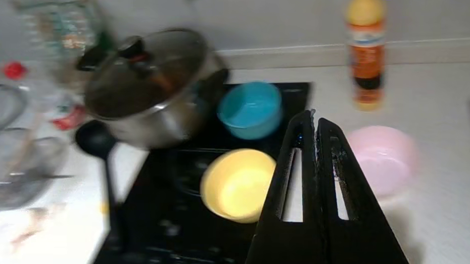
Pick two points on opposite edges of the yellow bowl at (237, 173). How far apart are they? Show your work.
Real size ≈ 11.8 cm
Edge pixels: (224, 217), (245, 149)
Size in the image = √((245 - 224)² + (217 - 149)²) = 71 px
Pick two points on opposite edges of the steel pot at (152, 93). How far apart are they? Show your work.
Real size ≈ 23.9 cm
Edge pixels: (113, 135), (204, 39)
Size in the image = √((204 - 113)² + (135 - 39)²) = 132 px
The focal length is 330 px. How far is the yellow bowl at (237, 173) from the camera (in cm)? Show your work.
Distance = focal length · real size / size in the image = 330 · 11.8 / 71 = 54.8 cm
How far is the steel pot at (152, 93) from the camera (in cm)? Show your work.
Distance = focal length · real size / size in the image = 330 · 23.9 / 132 = 59.7 cm
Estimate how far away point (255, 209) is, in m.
0.518
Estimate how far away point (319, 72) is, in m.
0.717
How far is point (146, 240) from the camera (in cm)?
53.3
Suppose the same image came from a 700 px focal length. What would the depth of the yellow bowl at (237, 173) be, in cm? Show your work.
Distance = focal length · real size / size in the image = 700 · 11.8 / 71 = 116.3 cm
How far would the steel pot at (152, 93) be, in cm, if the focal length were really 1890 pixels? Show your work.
Distance = focal length · real size / size in the image = 1890 · 23.9 / 132 = 342.2 cm
